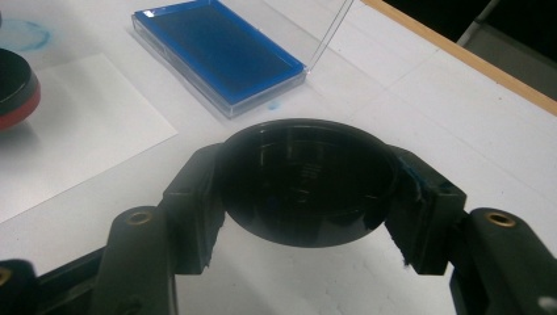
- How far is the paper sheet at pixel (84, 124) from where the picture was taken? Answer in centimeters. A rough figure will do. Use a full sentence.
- Relative to the camera, the paper sheet at pixel (84, 124) sits at a depth of 18 centimeters.
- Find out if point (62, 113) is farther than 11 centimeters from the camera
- Yes.
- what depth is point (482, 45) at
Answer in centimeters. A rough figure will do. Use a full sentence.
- From the viewpoint of this photo, point (482, 45) is 138 centimeters away.
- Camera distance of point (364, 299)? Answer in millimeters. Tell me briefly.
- Point (364, 299) appears at a camera distance of 154 millimeters.
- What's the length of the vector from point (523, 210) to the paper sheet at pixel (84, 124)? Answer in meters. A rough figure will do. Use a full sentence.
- The straight-line distance between point (523, 210) and the paper sheet at pixel (84, 124) is 0.32 meters.
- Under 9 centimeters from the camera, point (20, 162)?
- No.
